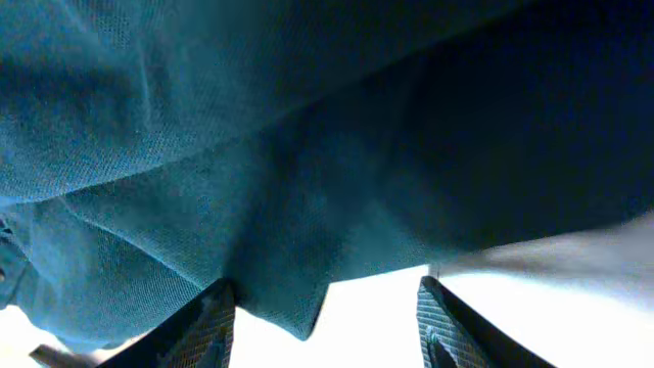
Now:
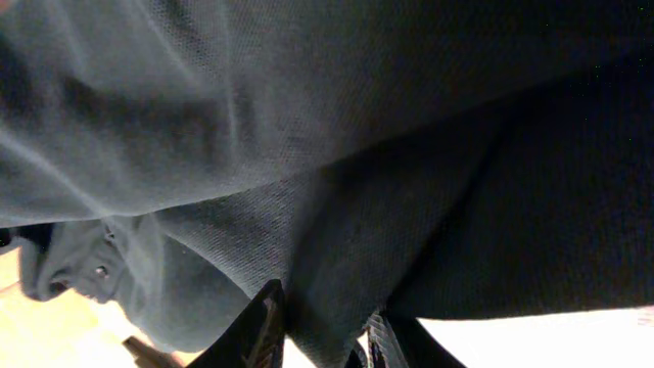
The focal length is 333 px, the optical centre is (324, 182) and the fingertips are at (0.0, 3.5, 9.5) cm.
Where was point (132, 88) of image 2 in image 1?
[21, 52]
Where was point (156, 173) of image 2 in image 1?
[59, 149]
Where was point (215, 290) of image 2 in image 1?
[144, 275]
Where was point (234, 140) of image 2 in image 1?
[148, 108]
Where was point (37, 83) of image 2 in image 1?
out of view
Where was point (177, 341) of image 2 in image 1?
[99, 336]
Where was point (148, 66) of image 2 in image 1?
[41, 28]
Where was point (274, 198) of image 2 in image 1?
[198, 173]
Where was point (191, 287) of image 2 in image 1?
[117, 275]
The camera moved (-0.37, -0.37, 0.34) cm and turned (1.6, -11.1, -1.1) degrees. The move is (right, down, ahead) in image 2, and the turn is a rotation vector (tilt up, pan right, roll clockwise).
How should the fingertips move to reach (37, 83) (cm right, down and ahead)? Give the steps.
Match in image 1: out of view, so can't triangulate
Depth ≈ 12.3 cm
Right of the camera = (x − centre x) × depth ÷ focal length = (37 − 324) × 12.3 ÷ 333 = -10.6 cm
Down from the camera = (y − centre y) × depth ÷ focal length = (83 − 182) × 12.3 ÷ 333 = -3.7 cm
From the fingertips = (right, down, depth) − fingertips = (-10.6, -3.7, 12.3) − (0.0, 3.5, 9.5) = (-10.6, -7.2, 2.8) cm
Between the fingers? no
